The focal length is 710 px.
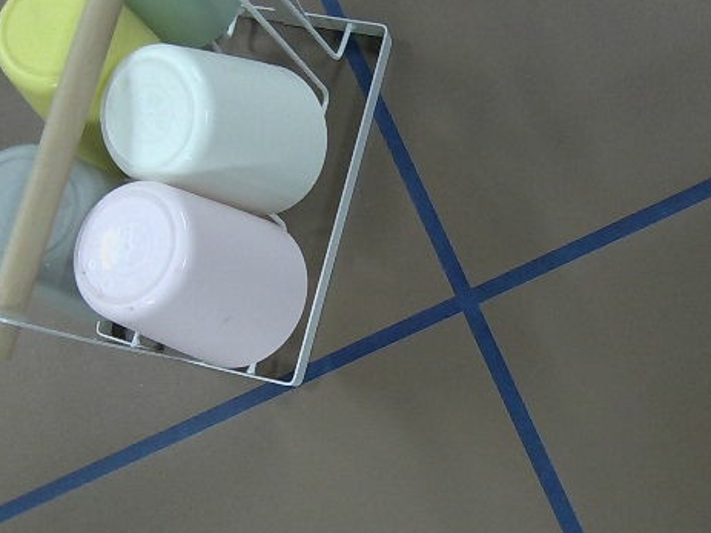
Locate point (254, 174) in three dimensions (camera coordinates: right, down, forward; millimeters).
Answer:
(-45, -41, 323)

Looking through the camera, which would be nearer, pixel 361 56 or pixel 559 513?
pixel 559 513

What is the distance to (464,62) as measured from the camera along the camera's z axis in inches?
17.29

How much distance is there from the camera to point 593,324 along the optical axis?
388 mm

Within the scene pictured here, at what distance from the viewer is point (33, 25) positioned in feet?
1.04

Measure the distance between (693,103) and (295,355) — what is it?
271 millimetres

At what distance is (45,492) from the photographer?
0.45 metres

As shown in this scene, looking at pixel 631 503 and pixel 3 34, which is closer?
pixel 3 34

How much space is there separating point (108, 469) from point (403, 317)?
8.01 inches

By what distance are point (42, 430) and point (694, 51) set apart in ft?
1.50

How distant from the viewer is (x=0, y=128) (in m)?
0.51

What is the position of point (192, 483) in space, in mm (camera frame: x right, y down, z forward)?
(-96, 129, 426)

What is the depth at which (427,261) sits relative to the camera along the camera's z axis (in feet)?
1.37

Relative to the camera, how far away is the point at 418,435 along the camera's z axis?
15.69 inches

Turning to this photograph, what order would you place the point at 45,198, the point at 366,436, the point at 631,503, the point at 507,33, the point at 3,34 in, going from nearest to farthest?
1. the point at 45,198
2. the point at 3,34
3. the point at 631,503
4. the point at 366,436
5. the point at 507,33

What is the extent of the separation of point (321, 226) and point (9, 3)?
194 mm

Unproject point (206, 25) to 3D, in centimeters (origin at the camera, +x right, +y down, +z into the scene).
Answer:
(-7.6, -12.4, 37.9)

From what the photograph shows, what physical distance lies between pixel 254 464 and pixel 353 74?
24.6 centimetres

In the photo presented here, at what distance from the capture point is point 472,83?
0.43 m

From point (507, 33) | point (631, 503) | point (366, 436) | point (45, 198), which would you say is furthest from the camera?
point (507, 33)

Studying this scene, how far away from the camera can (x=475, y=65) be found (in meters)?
0.44

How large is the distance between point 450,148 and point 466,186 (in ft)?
0.09

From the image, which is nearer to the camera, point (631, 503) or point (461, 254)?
point (631, 503)
